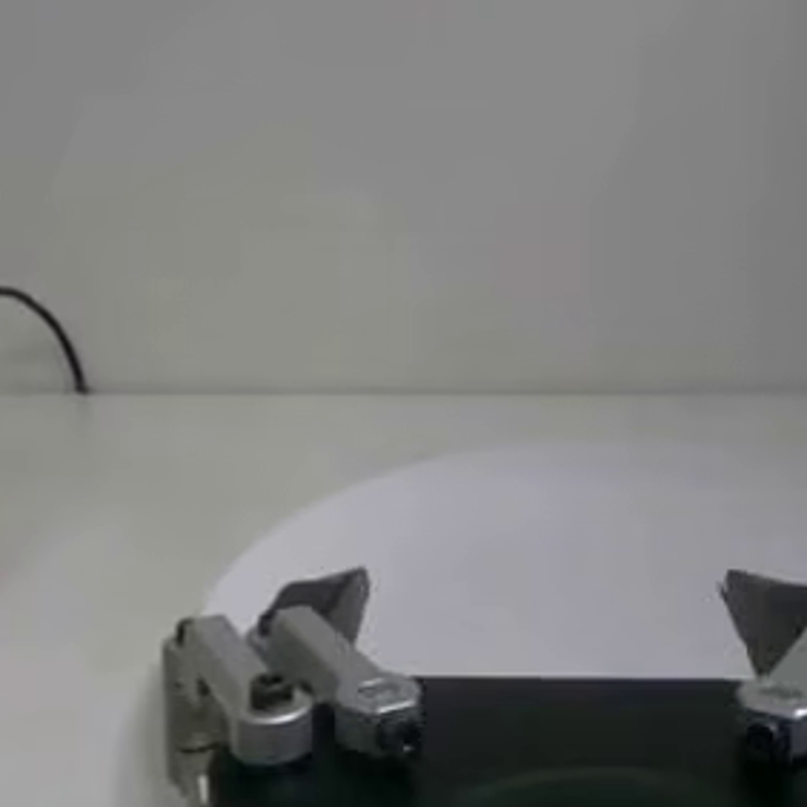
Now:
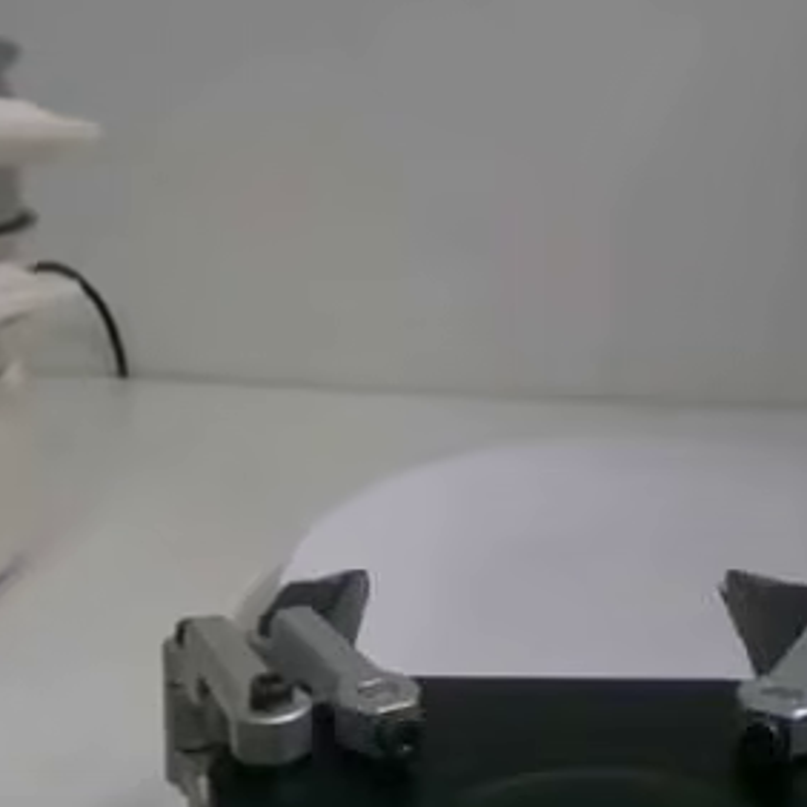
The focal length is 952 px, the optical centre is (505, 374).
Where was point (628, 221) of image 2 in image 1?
[566, 219]
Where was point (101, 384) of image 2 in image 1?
[57, 402]
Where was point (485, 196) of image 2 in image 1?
[423, 200]
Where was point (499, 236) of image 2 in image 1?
[440, 239]
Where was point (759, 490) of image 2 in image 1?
[684, 495]
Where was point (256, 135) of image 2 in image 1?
[193, 150]
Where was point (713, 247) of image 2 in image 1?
[652, 241]
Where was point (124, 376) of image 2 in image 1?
[82, 392]
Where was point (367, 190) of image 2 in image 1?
[307, 199]
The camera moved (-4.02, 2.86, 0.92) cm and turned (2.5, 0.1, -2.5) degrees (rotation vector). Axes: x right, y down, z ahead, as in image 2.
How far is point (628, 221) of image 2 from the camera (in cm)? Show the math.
Match in image 1: (566, 219)
Lens distortion: small
With the camera's turn undone = (566, 219) rotated by (-2.5, -0.1, 2.5) degrees = (570, 264)
Parallax in x = 570 - 628 = -58 px
Pixels from centre = 570 - 505 = 65 px
Depth = (focal length · move right - pixels from centre · move ahead) / parallax = (952 · (-4.02) - 65 · 0.92) / (-58) = (-3827.04 - 59.8) / (-58) = -3886.84 / (-58) = 67.0 cm
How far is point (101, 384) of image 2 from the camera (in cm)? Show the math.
Match in image 1: (57, 402)
Lens distortion: small
With the camera's turn undone = (57, 402) rotated by (-2.5, -0.1, 2.5) degrees = (52, 424)
Parallax in x = 52 - 101 = -49 px
Pixels from centre = 52 - 505 = -453 px
Depth = (focal length · move right - pixels from centre · move ahead) / parallax = (952 · (-4.02) - (-453) · 0.92) / (-49) = (-3827.04 - (-416.76)) / (-49) = -3410.28 / (-49) = 69.6 cm
